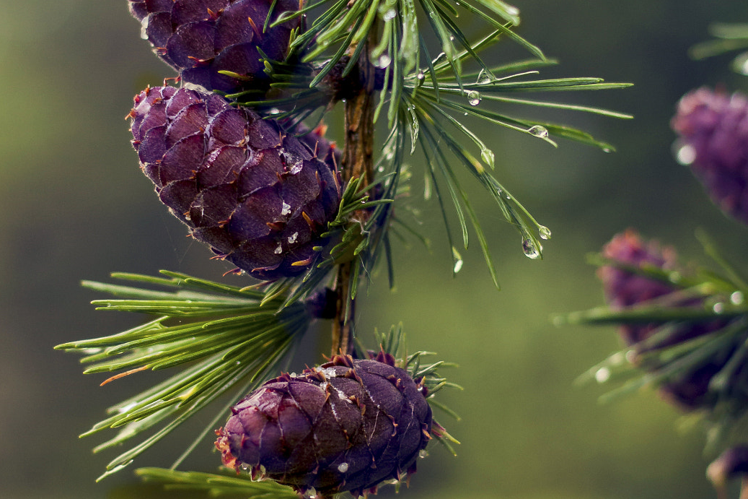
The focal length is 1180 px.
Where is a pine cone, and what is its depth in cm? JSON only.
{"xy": [331, 427], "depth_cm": 16.3}
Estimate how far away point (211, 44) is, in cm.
17.3
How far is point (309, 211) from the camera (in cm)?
17.5
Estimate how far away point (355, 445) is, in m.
0.166
